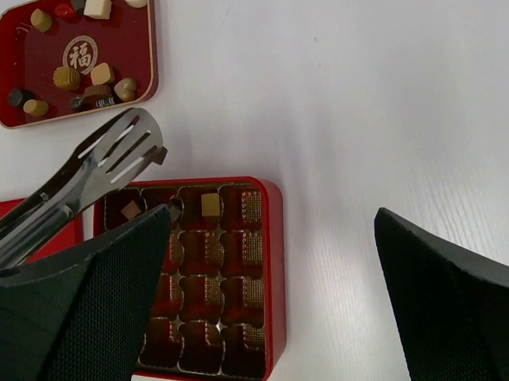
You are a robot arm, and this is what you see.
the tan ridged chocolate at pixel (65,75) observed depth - 16.3in
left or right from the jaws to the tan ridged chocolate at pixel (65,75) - left
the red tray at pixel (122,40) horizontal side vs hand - left
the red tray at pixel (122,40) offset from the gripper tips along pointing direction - 12.2in
